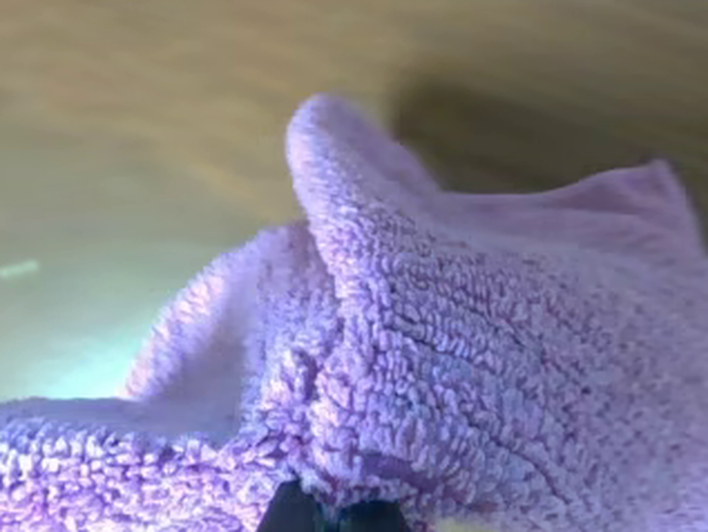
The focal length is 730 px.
(1) What distance separates the surface at column 132, row 155 from the camera?
1. 63.7 cm 2. 30.7 cm
Solution: 2
(2) Please verify whether the lens is less than 20 cm from the surface at column 16, row 258.
1. Yes 2. No
Solution: 2
(3) Give me the depth of the surface at column 566, row 72.
1. 28.0 cm 2. 14.6 cm
Solution: 1
(4) What's the camera's distance to the surface at column 237, row 217?
1. 29.9 cm 2. 50.0 cm
Solution: 1
(5) Please tell me the depth of the surface at column 441, row 12 as seen from the camera.
1. 45.4 cm 2. 11.7 cm 3. 18.4 cm 4. 28.9 cm
Solution: 4
(6) What's the 3D distance the surface at column 237, row 217 to the surface at column 680, row 191?
1. 16.9 cm 2. 9.9 cm 3. 29.0 cm 4. 49.6 cm
Solution: 1
(7) I'm checking: the surface at column 199, row 204 further than 70 cm from the camera?
1. No 2. Yes
Solution: 1
(8) What's the depth to the surface at column 680, row 191?
1. 26.6 cm 2. 17.3 cm
Solution: 1
